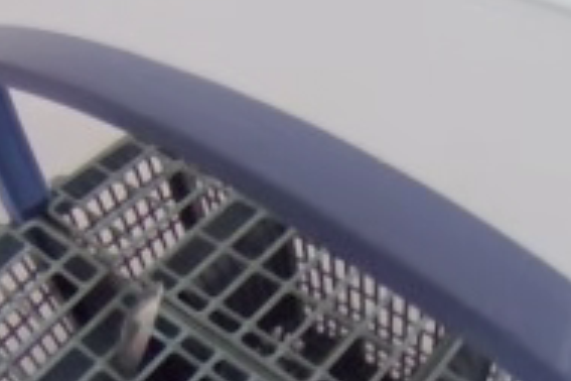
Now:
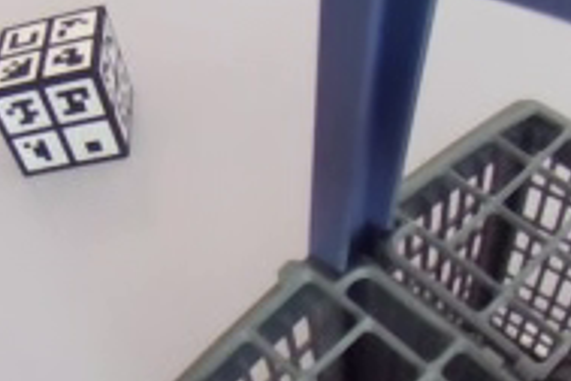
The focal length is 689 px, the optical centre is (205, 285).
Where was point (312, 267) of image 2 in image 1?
[10, 225]
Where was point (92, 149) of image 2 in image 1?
out of view
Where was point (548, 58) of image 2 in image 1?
[311, 85]
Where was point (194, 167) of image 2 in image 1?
hidden
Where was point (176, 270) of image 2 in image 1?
hidden
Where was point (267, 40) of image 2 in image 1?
hidden
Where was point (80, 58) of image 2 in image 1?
out of view
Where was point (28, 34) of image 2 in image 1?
out of view
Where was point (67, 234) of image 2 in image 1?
out of view
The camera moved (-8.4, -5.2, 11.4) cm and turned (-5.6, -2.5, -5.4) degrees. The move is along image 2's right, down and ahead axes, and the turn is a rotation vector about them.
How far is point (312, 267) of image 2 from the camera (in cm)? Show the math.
Same point in image 1: (10, 225)
Lens distortion: too large to triangulate
Depth ≈ 14.8 cm
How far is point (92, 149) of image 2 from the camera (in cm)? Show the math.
Same point in image 1: out of view, so can't triangulate
Depth ≈ 35.0 cm
